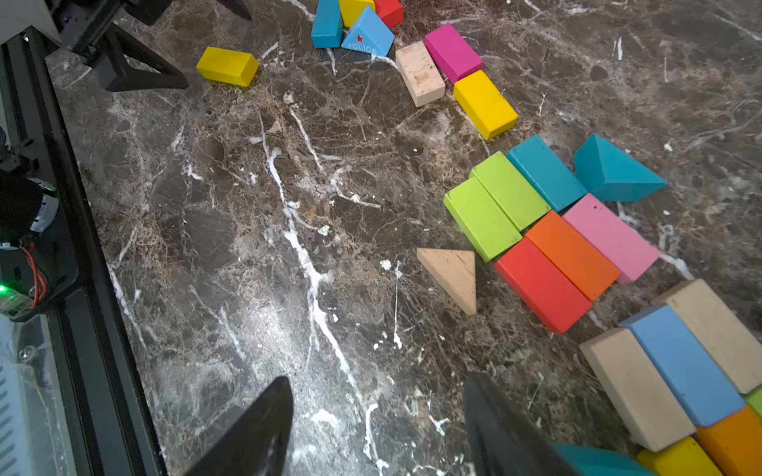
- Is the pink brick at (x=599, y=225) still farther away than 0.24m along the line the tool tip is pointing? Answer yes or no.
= No
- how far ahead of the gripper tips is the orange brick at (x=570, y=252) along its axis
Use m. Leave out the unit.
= 0.107
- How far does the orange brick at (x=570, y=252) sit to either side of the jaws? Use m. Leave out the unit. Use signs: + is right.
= +0.136
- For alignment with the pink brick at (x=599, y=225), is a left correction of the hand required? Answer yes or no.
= No
